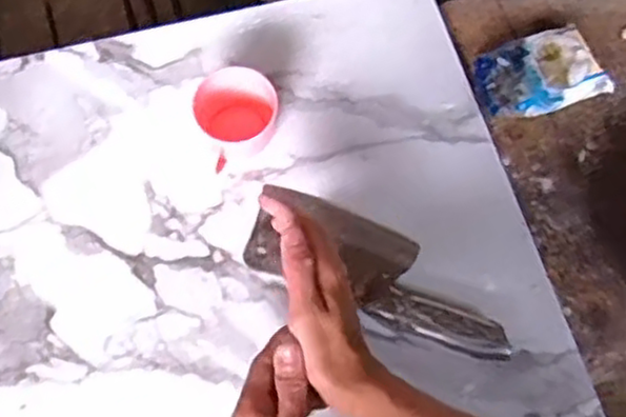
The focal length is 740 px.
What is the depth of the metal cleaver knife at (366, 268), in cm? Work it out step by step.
Edges: (249, 234), (512, 346)
Real size across the line of sight ~ 25.7 cm
Apparent size = sqrt((512 - 249)**2 + (346 - 234)**2) = 286 px
Depth = focal length * real size / apparent size = 740 * 25.7 / 286 = 66.5 cm
